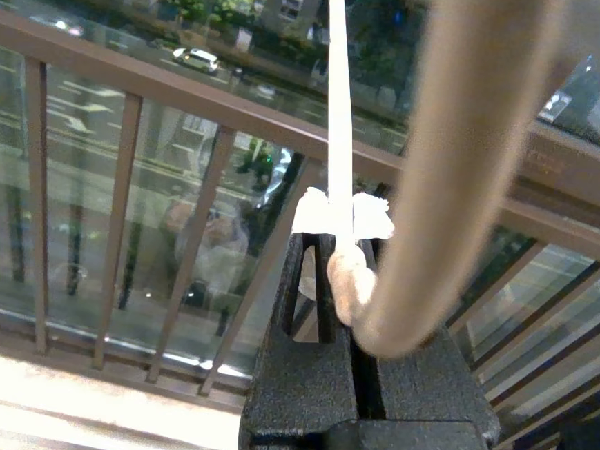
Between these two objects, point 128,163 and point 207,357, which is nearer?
point 128,163

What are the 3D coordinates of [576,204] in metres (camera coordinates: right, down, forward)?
(0.410, -0.030, 0.659)

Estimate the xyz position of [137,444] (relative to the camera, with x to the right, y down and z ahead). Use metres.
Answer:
(-0.406, 0.546, 1.108)

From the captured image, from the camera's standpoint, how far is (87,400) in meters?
1.051

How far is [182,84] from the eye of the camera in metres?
0.542

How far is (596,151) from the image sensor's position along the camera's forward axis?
60.7cm

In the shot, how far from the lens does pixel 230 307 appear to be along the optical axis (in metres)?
0.921

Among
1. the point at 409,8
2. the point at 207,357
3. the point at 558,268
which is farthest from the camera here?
the point at 207,357

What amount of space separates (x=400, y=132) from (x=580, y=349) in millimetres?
620

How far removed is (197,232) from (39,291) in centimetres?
39.7

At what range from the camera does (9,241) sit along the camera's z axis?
2.774 feet

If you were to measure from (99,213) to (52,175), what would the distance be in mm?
95

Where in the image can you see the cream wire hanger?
[340, 111]

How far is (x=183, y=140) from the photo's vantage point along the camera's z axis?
0.656m

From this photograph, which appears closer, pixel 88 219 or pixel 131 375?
pixel 88 219

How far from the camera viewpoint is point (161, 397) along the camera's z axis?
3.589ft

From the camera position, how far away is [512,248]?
28.60 inches

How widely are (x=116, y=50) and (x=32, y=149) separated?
0.225 metres
